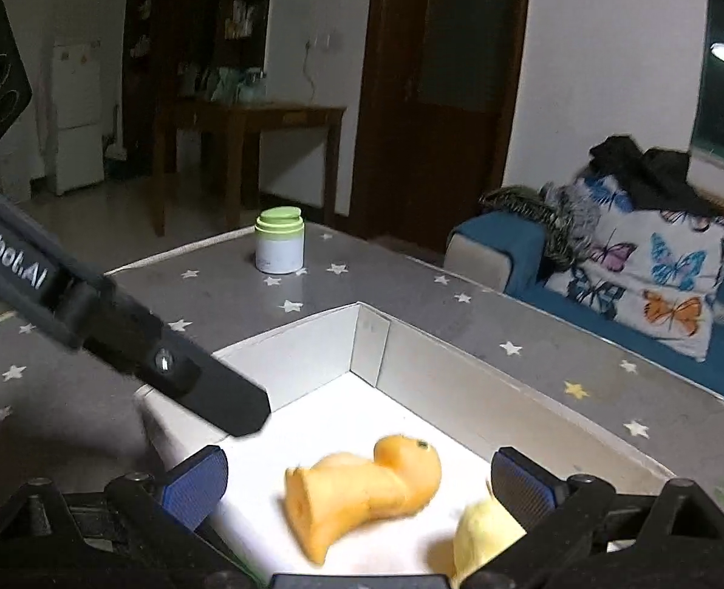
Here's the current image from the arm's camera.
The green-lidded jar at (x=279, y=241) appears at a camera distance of 552 mm.
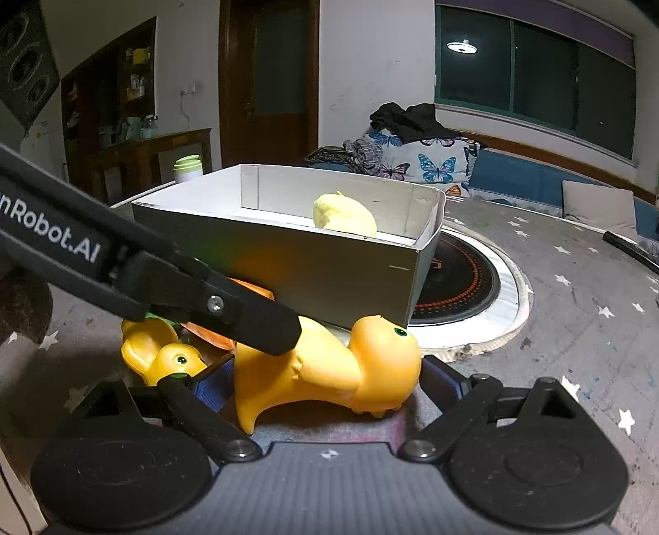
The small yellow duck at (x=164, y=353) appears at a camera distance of 141 mm.
